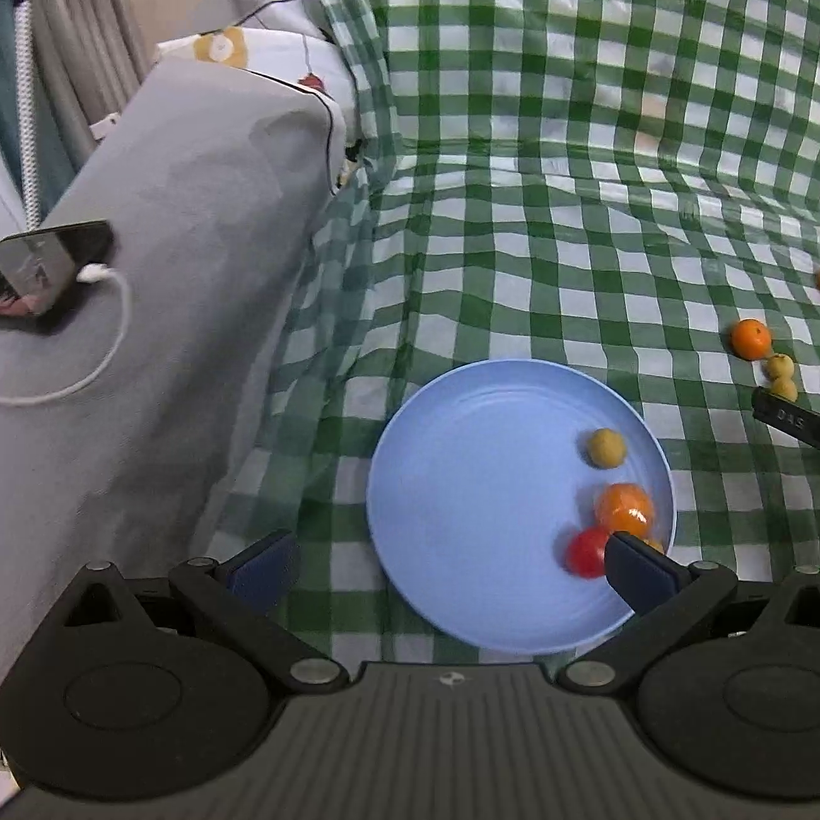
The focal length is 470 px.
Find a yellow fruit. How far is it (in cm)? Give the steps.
Pixel: (606, 448)
Endpoints: (599, 428), (612, 469)
Span in pixels = √((612 − 599)² + (469 − 428)²) = 43 px
Real span ≈ 2.9 cm
Depth = focal length × real span ÷ span in pixels = 470 × 2.9 ÷ 43 = 31.7 cm
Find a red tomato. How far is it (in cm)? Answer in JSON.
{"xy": [586, 552], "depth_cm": 26.9}
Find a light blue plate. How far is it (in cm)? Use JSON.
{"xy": [469, 474], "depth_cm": 31.0}
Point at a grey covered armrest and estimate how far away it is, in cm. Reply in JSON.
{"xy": [185, 284], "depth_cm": 24.7}
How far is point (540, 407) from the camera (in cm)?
33.3
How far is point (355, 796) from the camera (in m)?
0.037
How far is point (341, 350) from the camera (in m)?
0.342
